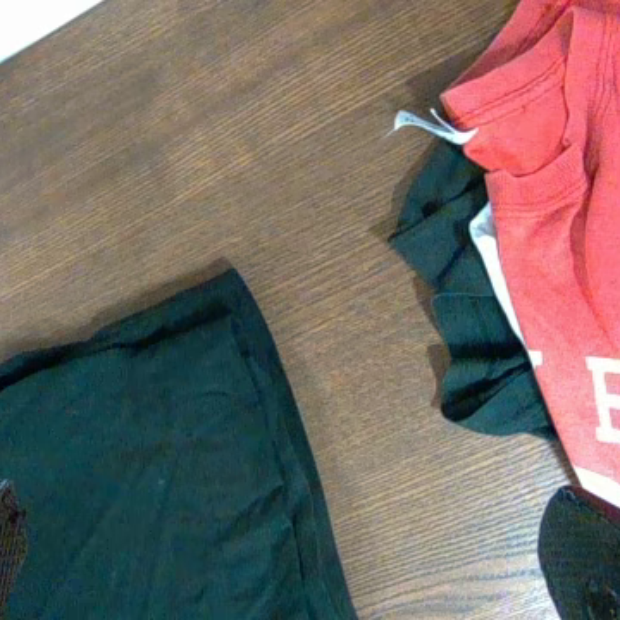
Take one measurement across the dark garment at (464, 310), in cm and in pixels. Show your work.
Actual size ≈ 14.9 cm
Edge pixels: (425, 165), (498, 434)
Apparent size = √((498 - 425)² + (434 - 165)²) = 279 px
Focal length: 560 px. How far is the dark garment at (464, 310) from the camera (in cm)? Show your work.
Depth = focal length · actual size / apparent size = 560 · 14.9 / 279 = 29.9 cm
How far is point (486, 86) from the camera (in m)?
0.283
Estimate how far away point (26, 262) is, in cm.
35.7
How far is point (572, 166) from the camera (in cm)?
27.7
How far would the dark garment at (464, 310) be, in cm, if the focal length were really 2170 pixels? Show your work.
Depth = focal length · actual size / apparent size = 2170 · 14.9 / 279 = 115.9 cm
